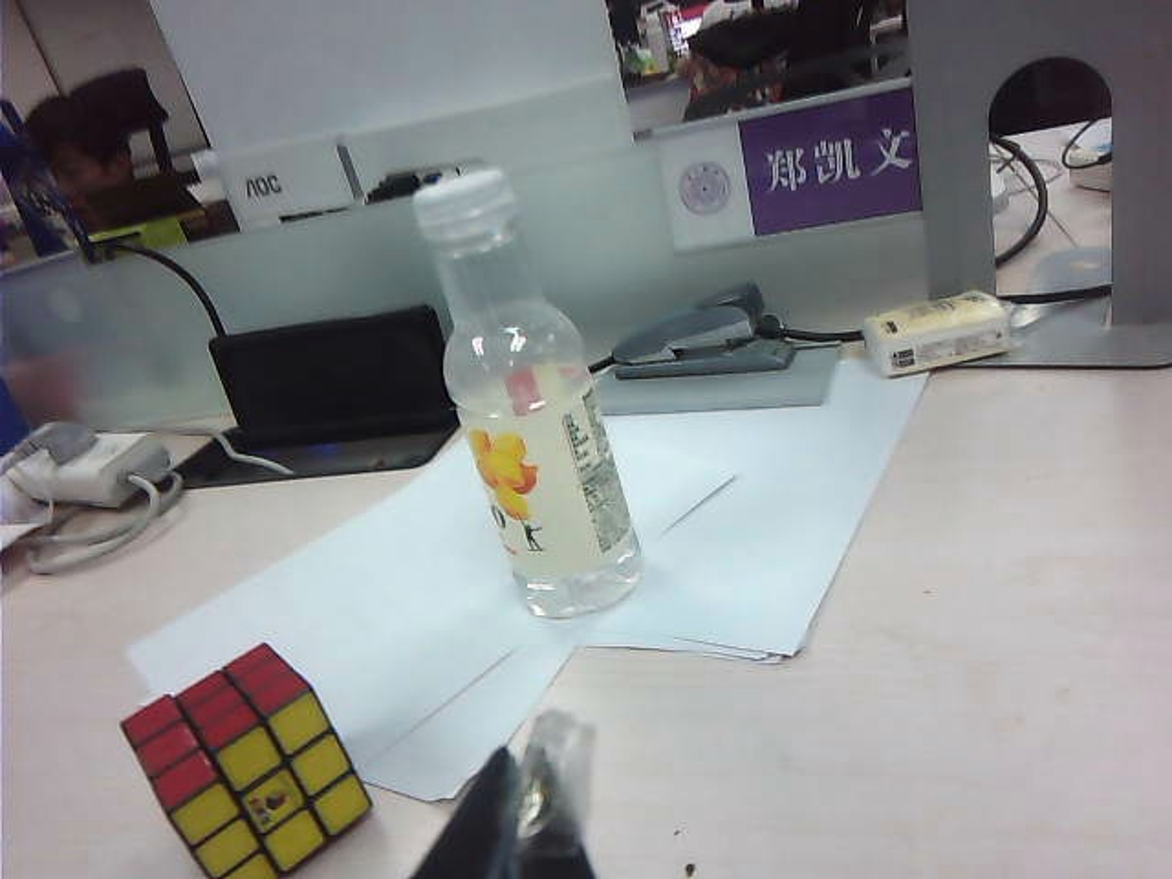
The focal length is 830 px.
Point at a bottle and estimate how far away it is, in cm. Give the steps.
Pixel: (528, 427)
Edge pixels: (458, 177), (589, 612)
Span in pixels = √((589 - 458)² + (612 - 177)²) = 454 px
Actual span ≈ 20.2 cm
Depth = focal length × actual span / span in pixels = 830 × 20.2 / 454 = 36.9 cm
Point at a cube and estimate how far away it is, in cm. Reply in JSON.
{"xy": [248, 759], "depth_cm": 28.6}
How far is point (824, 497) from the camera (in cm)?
43.7
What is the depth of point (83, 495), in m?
0.652
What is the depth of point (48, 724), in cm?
42.7
